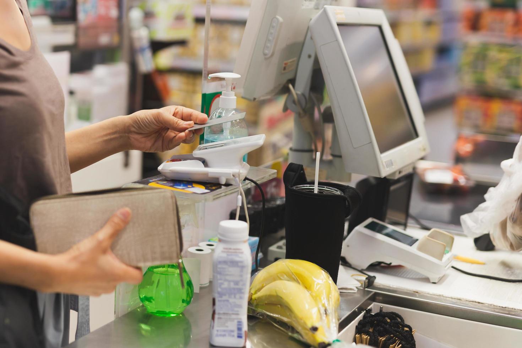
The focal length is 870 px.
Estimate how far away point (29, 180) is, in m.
1.115
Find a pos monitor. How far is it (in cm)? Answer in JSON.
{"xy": [369, 92], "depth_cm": 156.7}
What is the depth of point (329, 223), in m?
1.323
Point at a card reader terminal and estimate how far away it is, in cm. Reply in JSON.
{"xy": [398, 249], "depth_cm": 151.6}
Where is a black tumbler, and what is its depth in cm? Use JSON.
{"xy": [316, 218], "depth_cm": 132.2}
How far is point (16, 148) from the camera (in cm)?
109.7
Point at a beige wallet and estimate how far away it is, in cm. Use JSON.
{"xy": [96, 212], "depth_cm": 109.1}
